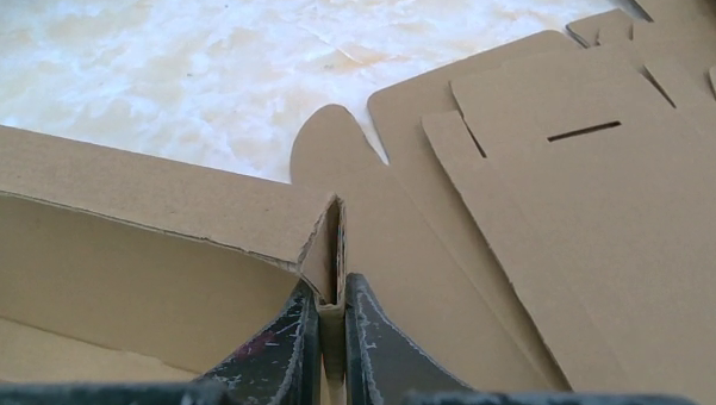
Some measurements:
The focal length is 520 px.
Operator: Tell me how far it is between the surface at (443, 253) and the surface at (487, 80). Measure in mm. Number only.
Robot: 131
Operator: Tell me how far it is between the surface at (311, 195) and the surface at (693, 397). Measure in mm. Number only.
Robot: 192
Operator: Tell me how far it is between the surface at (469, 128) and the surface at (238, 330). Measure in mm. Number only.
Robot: 193
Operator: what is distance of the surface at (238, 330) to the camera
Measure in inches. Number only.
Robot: 7.4
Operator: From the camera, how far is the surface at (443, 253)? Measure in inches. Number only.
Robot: 10.6
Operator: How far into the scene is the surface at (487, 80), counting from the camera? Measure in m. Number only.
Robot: 0.337
